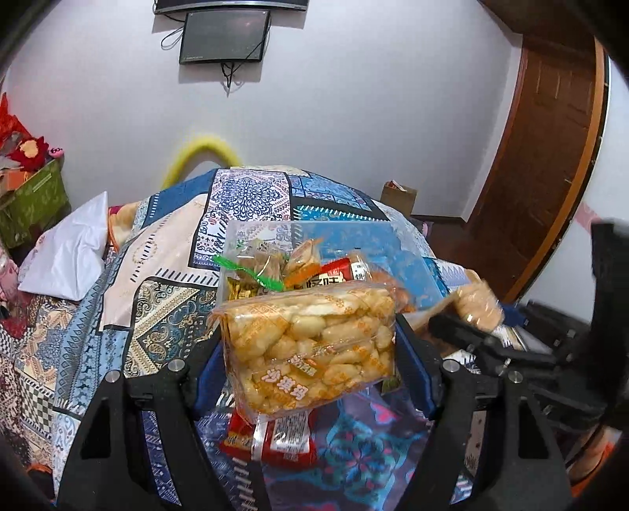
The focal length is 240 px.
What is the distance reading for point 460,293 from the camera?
134 mm

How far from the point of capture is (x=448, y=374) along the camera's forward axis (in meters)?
0.065

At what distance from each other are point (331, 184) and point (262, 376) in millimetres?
588

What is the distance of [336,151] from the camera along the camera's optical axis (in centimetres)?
130.2

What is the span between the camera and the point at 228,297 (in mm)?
241

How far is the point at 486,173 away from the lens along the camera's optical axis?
5.306 feet

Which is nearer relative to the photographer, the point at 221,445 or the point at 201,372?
the point at 201,372

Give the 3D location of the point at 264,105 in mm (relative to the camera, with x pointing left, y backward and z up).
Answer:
(253, -1028, 746)

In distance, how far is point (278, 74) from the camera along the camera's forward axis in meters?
0.936

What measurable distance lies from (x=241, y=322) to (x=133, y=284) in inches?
12.28

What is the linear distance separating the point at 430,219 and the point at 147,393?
2136mm

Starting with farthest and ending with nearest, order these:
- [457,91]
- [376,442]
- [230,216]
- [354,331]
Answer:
1. [457,91]
2. [230,216]
3. [376,442]
4. [354,331]

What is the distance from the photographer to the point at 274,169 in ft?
2.012

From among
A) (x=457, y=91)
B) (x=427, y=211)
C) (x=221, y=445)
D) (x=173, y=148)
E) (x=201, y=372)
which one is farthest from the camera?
(x=427, y=211)

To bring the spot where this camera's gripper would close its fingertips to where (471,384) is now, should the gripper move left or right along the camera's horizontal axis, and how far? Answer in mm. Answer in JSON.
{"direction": "right", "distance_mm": 51}

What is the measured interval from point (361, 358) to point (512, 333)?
42.7cm

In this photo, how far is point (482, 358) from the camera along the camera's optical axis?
0.323 ft

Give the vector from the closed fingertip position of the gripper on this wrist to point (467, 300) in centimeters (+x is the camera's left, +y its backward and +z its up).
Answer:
(-9.9, -0.3, 0.5)

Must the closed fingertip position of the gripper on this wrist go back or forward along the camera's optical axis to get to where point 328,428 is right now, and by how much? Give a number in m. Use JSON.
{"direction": "forward", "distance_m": 0.065}

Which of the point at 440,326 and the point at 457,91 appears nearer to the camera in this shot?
the point at 440,326

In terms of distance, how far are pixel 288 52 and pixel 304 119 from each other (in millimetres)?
385

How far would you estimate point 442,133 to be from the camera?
1370 millimetres

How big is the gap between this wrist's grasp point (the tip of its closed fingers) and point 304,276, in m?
0.132

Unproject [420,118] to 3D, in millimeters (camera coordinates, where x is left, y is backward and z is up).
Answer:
(-672, -1267, 866)

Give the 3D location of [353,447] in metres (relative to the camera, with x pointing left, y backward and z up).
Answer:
(-0.037, -0.180, -0.190)

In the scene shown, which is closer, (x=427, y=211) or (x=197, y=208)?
(x=197, y=208)

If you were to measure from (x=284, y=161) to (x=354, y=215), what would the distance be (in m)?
0.911
